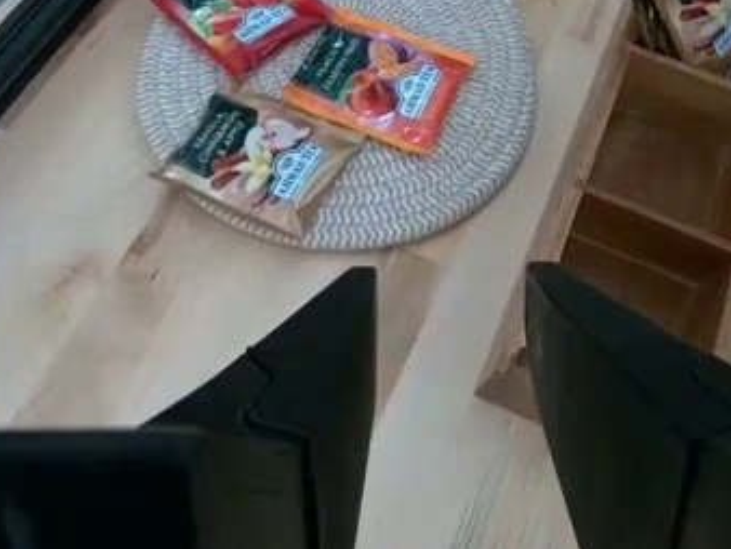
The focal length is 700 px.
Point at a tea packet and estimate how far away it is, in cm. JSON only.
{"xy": [260, 161], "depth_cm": 31.5}
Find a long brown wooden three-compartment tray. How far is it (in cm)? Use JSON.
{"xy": [658, 217], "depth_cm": 27.4}
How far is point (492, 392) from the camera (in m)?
0.277
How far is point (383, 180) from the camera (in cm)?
32.3
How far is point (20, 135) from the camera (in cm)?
33.5
